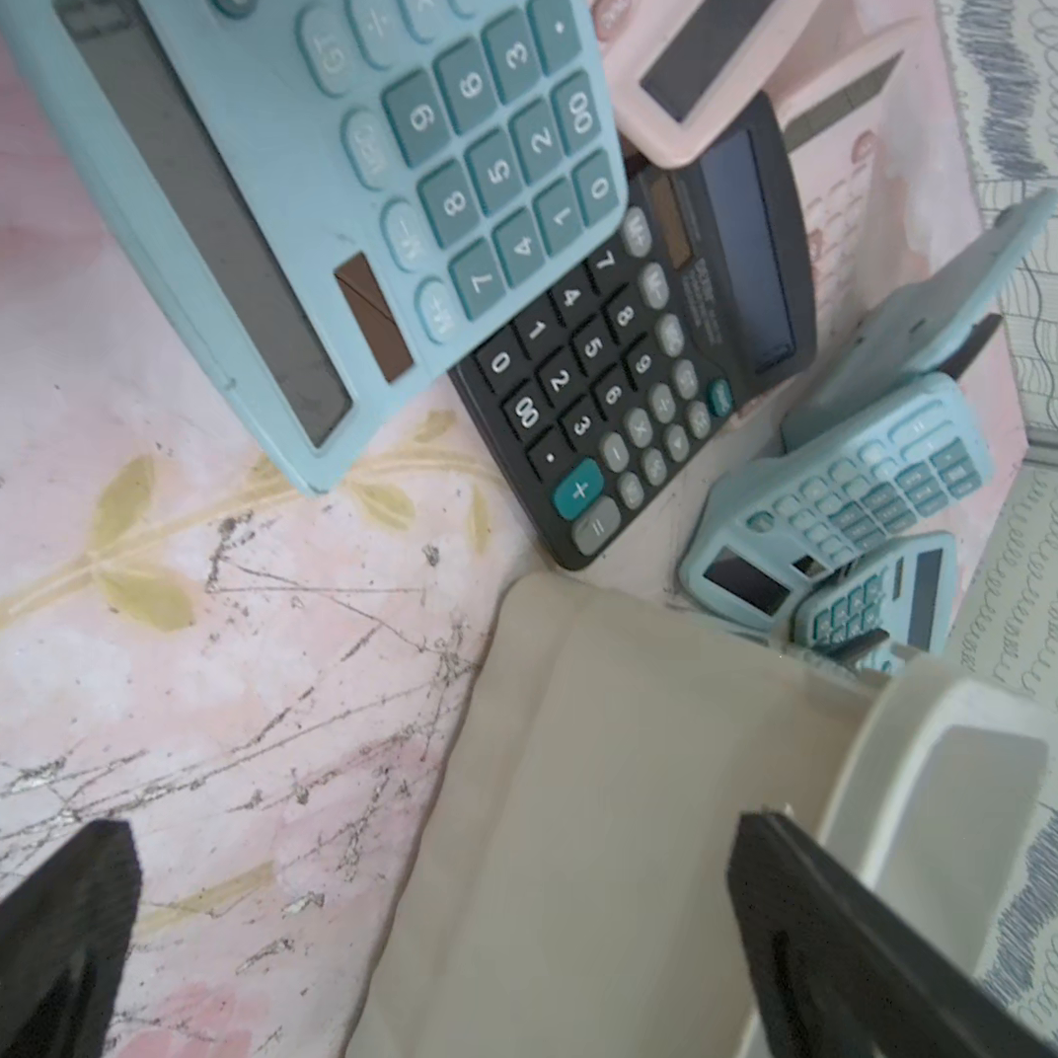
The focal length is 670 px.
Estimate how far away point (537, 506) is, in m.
0.253
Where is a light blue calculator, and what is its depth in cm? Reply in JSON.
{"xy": [319, 81], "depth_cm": 15.4}
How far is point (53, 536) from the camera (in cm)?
16.9
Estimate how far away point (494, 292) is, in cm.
19.5
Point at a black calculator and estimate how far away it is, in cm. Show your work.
Position in the image: (674, 328)
Opposite edges: (499, 461), (797, 193)
Apparent size = √((797 − 499)² + (461 − 193)²) = 401 px
True size ≈ 14.9 cm
Depth = focal length × true size / apparent size = 670 × 14.9 / 401 = 24.9 cm
